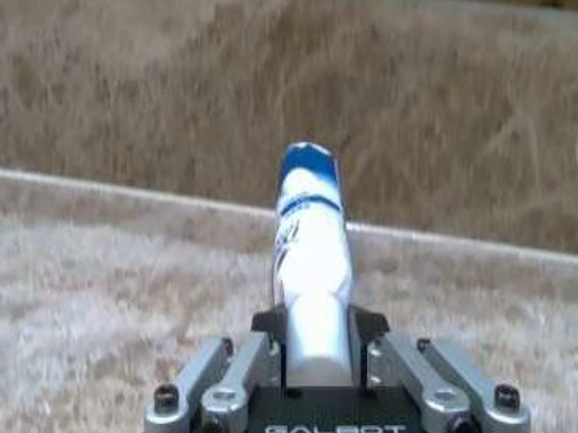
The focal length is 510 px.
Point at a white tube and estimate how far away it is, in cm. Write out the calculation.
Pixel: (310, 249)
Opposite edges: (274, 265), (352, 265)
Span in the image = 352 − 274 = 78 px
Actual span ≈ 3.6 cm
Depth = focal length × actual span / span in the image = 510 × 3.6 / 78 = 23.5 cm
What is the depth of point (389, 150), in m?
0.347
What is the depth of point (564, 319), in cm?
29.0
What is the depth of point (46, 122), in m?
0.375
